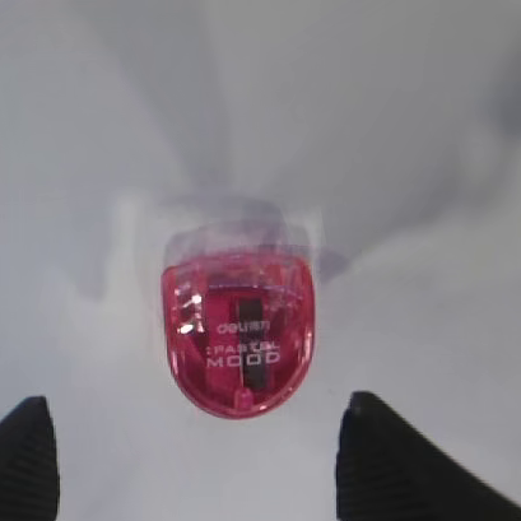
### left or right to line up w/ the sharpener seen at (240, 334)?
Right

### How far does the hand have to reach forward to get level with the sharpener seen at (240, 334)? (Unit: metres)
0.028 metres

